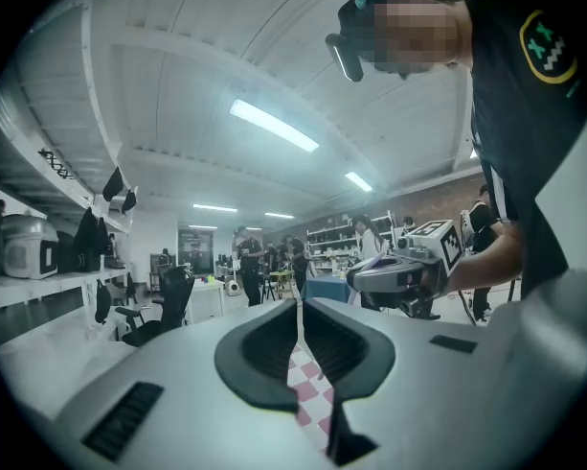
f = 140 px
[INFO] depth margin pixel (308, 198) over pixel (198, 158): 2.1 metres
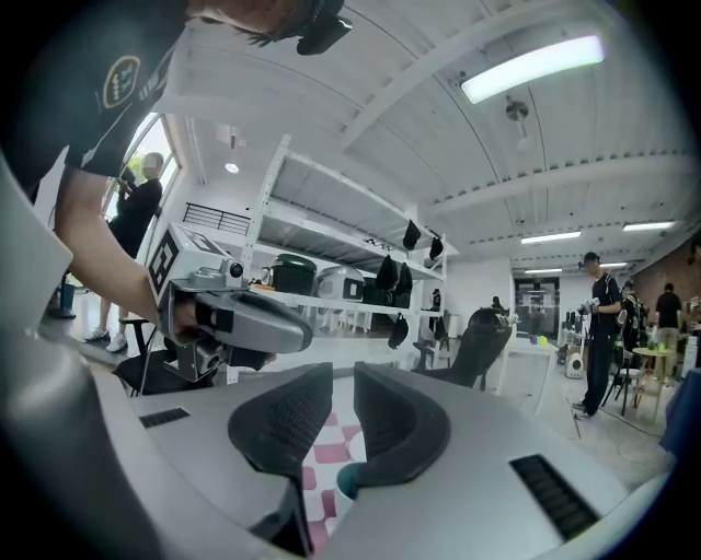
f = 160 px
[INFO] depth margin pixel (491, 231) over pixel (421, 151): 1.3 metres
